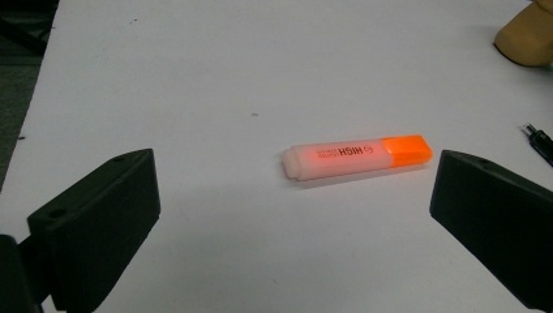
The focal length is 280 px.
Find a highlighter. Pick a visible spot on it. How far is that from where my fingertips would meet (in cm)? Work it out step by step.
Where the fingertips would meet: at (300, 175), depth ≈ 11.4 cm
Highlighter: at (359, 157), depth ≈ 20.4 cm
Ahead = object depth − fingertip depth = 20.4 − 11.4 = 9.0 cm
Right of the fingertips ≈ 5.0 cm
Down from the fingertips ≈ -0.7 cm
Total distance = √(ahead² + right² + down²) = √(9.0² + 5.0² + (-0.7)²) = 10.3 cm
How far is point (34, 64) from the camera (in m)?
1.145
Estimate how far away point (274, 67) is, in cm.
26.8
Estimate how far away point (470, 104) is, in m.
0.293
